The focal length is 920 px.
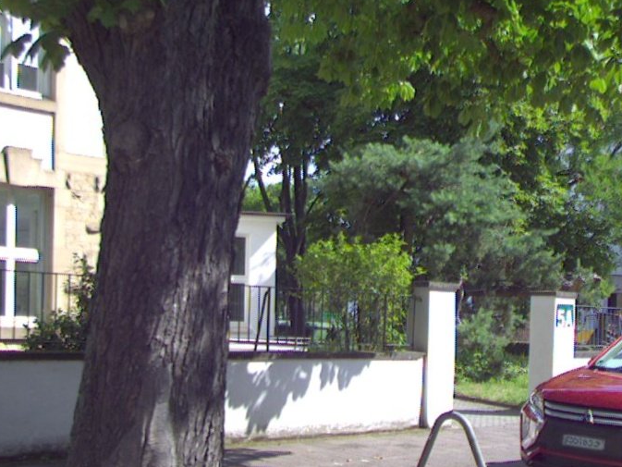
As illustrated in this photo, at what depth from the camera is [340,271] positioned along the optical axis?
12132mm

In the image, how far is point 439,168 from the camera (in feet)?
71.2

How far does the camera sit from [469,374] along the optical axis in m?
18.8

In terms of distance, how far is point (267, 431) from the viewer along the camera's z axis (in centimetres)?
1045

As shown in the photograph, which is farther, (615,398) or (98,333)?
(615,398)

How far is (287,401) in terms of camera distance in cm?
1067

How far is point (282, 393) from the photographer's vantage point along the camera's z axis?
10.6m

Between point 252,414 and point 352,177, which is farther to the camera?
point 352,177

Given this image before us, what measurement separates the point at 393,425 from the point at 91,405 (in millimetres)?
7644

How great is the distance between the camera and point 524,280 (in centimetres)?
2054

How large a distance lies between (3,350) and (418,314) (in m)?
6.00

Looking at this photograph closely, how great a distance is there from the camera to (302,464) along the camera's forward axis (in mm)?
8827

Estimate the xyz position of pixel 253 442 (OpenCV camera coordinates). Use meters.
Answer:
(-0.65, 2.26, 10.15)

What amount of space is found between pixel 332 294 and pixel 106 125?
7.02m

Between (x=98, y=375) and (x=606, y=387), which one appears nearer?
(x=98, y=375)

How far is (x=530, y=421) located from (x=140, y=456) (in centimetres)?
496

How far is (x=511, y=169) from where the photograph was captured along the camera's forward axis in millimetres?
27081

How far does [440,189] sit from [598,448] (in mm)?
14144

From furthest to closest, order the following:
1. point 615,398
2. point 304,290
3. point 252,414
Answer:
point 304,290 → point 252,414 → point 615,398

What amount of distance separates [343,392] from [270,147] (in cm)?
1911

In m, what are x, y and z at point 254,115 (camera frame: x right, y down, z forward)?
(-0.32, -0.62, 5.19)

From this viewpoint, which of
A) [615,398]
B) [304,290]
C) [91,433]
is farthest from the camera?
[304,290]

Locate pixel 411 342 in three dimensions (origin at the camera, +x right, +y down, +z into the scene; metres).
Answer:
(1.39, 1.45, 12.57)
